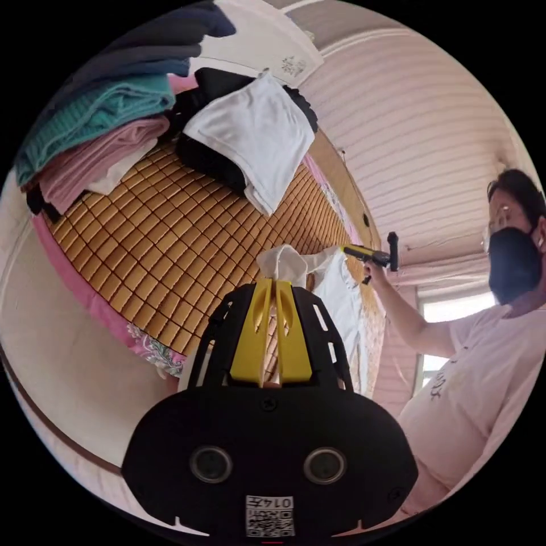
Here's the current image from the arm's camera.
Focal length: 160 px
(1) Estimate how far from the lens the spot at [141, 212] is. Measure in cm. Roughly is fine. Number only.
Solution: 21
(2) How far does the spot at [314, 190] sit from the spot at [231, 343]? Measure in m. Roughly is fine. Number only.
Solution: 0.77
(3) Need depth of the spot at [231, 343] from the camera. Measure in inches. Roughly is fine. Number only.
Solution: 3
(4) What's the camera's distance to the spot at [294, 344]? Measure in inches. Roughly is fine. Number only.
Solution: 3
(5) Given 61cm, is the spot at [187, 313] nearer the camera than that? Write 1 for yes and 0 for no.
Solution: 1
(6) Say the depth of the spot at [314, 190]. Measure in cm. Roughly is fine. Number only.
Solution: 67
